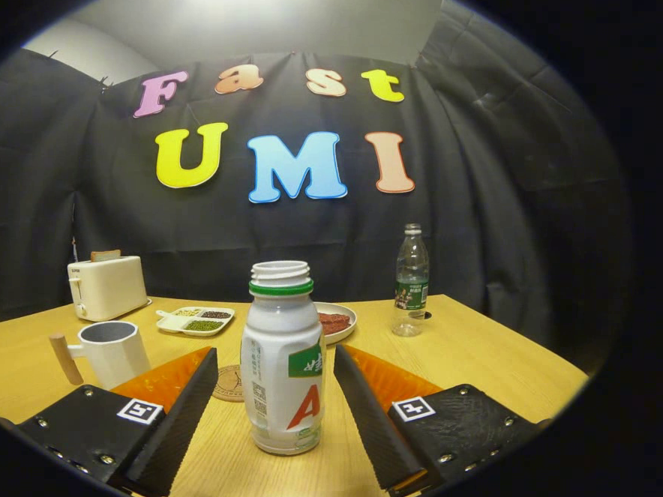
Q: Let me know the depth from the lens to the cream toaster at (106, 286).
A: 393 mm
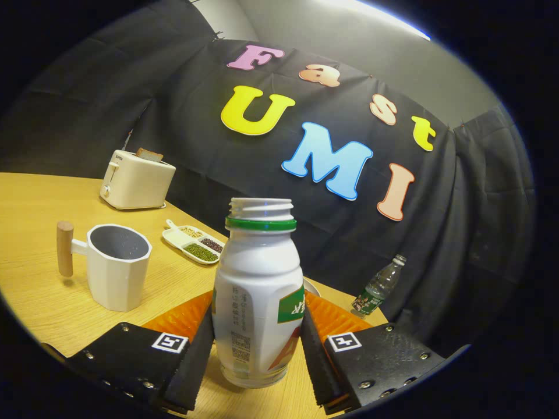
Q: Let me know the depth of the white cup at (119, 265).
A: 121 mm
